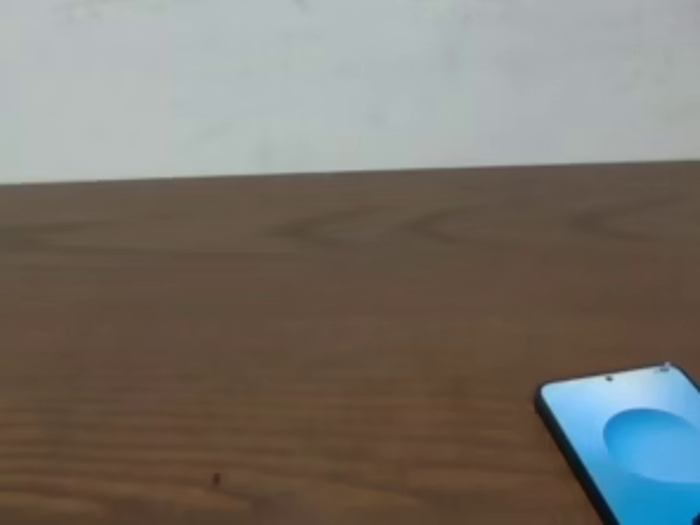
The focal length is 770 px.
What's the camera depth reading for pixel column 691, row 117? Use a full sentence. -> Pixel column 691, row 117 sits 0.596 meters from the camera.
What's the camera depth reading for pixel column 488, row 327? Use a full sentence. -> Pixel column 488, row 327 sits 0.422 meters from the camera.
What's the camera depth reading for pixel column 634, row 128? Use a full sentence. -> Pixel column 634, row 128 sits 0.600 meters from the camera.
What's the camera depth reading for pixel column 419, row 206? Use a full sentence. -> Pixel column 419, row 206 sits 0.555 meters from the camera.
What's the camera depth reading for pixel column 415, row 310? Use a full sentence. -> Pixel column 415, row 310 sits 0.438 meters from the camera.
